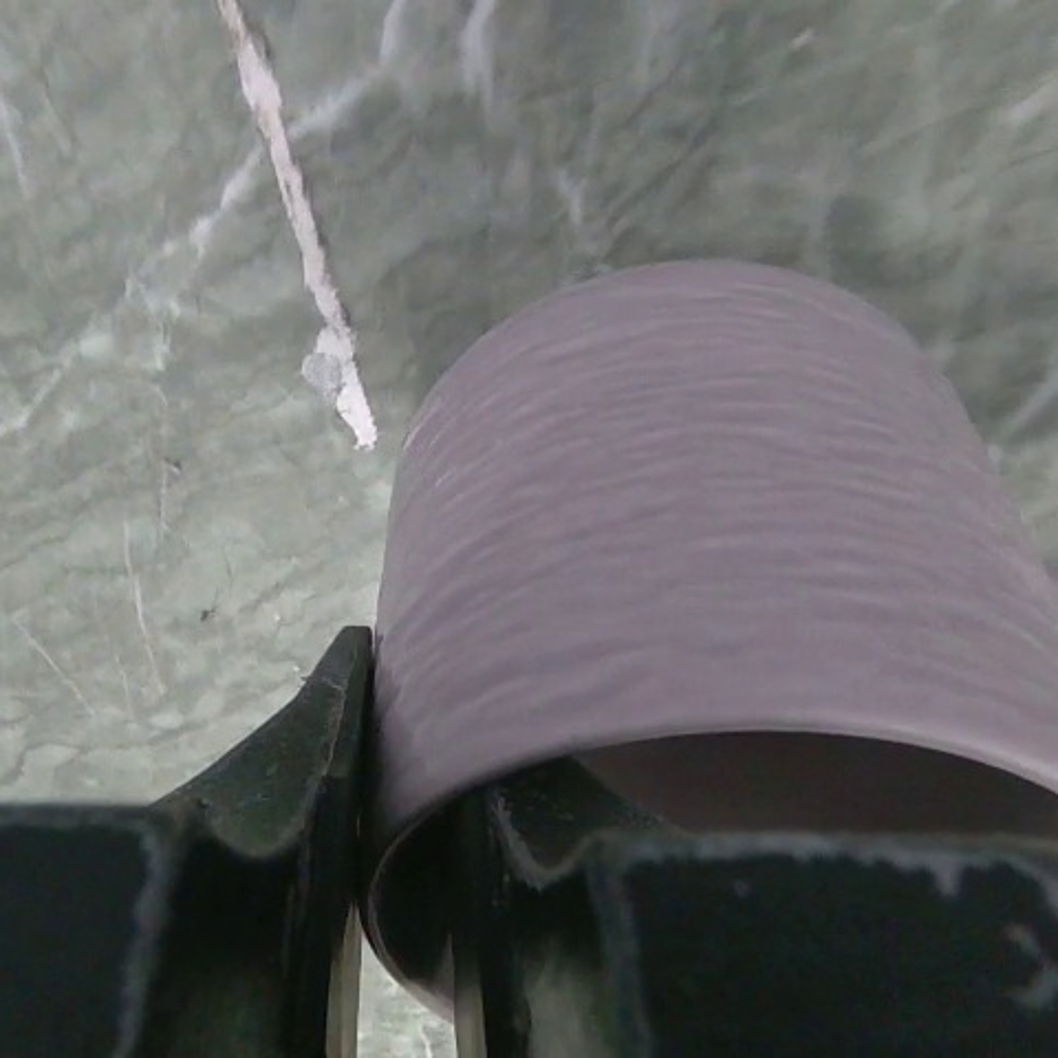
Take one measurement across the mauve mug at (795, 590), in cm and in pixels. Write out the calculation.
Physical size ≈ 8.2 cm
Endpoints: (379, 669), (1033, 546)
Size in the image = sqrt((1033 - 379)^2 + (669 - 546)^2) = 665 px
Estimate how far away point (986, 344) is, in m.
0.168
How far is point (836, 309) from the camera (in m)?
0.117
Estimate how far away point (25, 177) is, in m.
0.175
